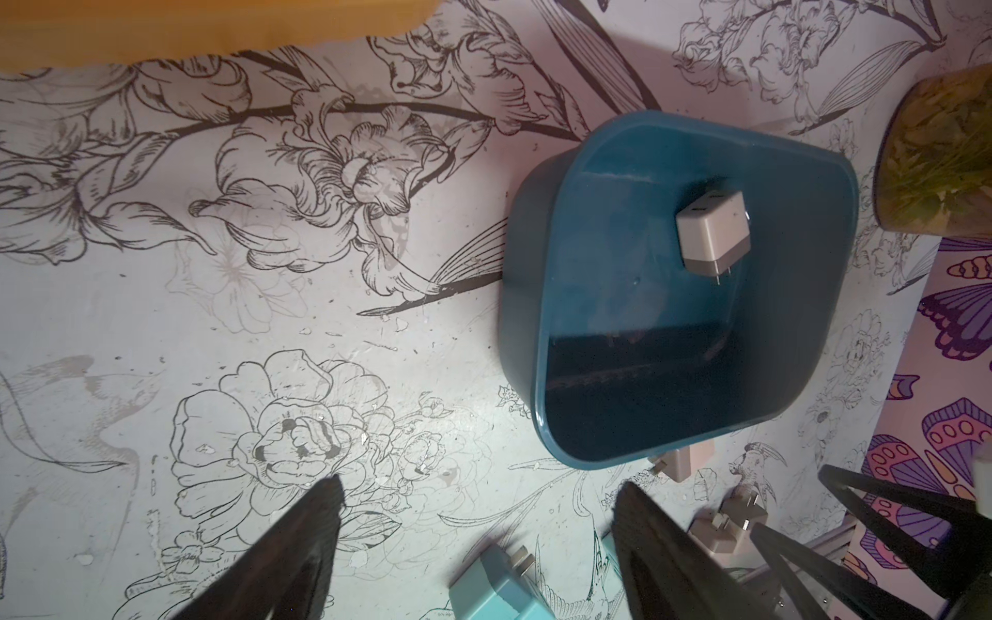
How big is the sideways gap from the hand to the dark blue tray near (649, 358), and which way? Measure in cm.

right by 13.1 cm

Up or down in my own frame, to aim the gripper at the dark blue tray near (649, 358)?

down

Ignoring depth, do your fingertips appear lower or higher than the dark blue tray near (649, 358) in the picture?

lower

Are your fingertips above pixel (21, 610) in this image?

yes

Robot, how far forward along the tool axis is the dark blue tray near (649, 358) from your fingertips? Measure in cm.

16.2 cm

